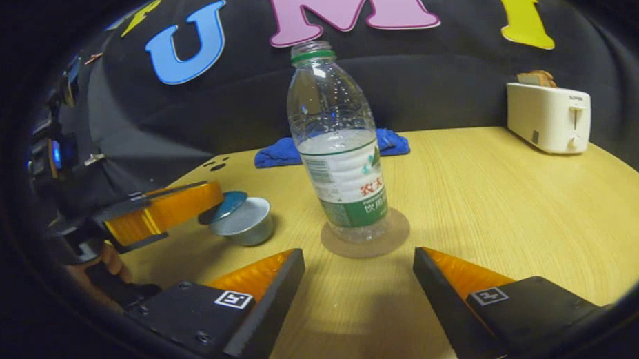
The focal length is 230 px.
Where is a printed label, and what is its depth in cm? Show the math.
Location: (353, 186)
Edges: (317, 193), (383, 179)
Span in the image = √((383 - 317)² + (193 - 179)²) = 67 px
Real span ≈ 6.1 cm
Depth = focal length · real span / span in the image = 230 · 6.1 / 67 = 20.9 cm
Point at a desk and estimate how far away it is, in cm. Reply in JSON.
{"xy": [520, 217], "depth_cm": 22.4}
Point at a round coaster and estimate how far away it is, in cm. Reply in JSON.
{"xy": [364, 250], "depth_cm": 23.5}
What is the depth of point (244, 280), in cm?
10.2
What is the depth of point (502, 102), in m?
0.503
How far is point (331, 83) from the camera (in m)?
0.152
